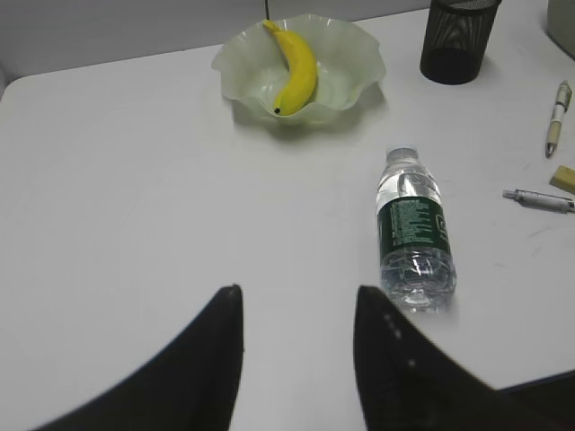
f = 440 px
1. Is the yellow eraser located at the right of the gripper, in this picture? (Y/N)
Y
2. How far is the bottle from the end effector fingertips (cm)?
about 25.1 cm
3. How far from the camera would you say the yellow eraser is (cm)?
about 44.8 cm
